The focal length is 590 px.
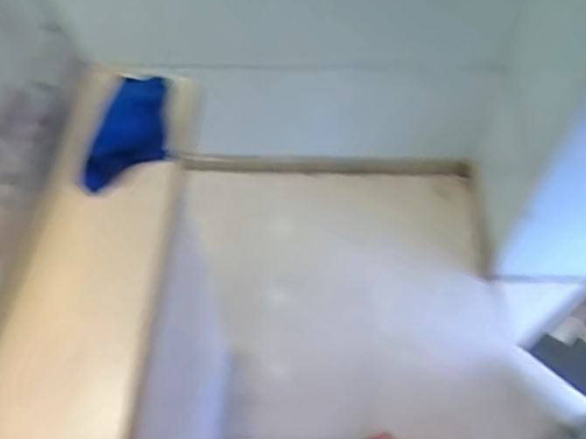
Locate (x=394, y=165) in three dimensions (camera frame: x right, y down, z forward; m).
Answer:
(0.257, -0.136, 1.497)

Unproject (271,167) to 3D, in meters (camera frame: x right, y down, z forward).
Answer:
(-0.055, -0.133, 1.512)

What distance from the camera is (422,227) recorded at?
1496 mm

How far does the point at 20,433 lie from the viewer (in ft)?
1.48

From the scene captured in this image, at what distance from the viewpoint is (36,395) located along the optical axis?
0.47 metres

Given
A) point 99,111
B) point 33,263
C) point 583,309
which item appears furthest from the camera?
point 583,309

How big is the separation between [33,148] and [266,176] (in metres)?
0.96

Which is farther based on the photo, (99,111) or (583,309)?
(583,309)

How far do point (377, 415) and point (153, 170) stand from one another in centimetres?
121.9

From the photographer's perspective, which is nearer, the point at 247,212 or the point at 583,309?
the point at 583,309

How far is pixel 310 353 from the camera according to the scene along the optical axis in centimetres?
160.1

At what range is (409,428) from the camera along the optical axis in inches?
60.90

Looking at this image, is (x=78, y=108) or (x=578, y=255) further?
(x=578, y=255)

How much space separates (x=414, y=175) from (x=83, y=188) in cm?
107.3

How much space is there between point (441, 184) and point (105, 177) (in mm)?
1060

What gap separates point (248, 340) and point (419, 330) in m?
0.46

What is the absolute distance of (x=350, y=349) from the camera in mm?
1578

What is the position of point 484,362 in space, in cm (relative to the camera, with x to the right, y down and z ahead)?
(45.0, 33.5, 139.9)

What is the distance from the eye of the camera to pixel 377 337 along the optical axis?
5.038 feet

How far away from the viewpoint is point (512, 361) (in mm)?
1311

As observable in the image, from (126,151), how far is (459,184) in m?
1.06

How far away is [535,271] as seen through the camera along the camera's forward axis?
5.083 ft

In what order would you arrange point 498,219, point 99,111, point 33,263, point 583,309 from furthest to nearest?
point 498,219 → point 583,309 → point 99,111 → point 33,263
